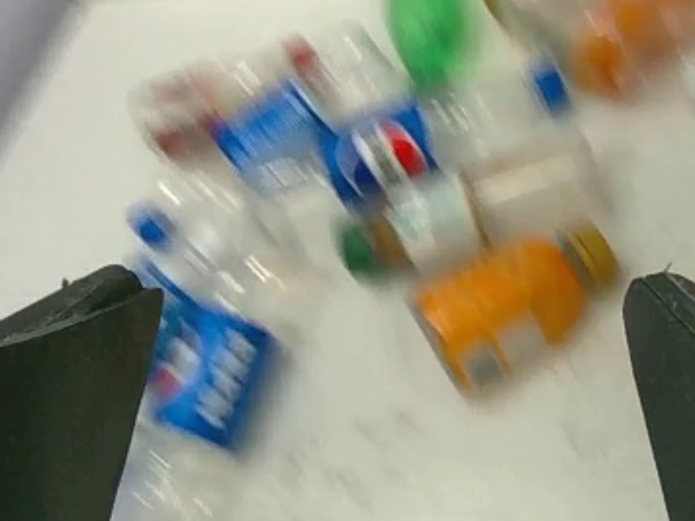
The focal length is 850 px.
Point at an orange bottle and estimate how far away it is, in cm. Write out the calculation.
Position in the image: (500, 310)
Opposite edges: (433, 347), (613, 257)
Size in pixels = √((613 - 433)² + (347 - 257)²) = 201 px
Real size ≈ 11.5 cm
Distance = focal length × real size / size in pixels = 850 × 11.5 / 201 = 48.6 cm
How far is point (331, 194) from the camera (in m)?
0.605
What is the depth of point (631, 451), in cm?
45.2
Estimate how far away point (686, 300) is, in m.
0.123
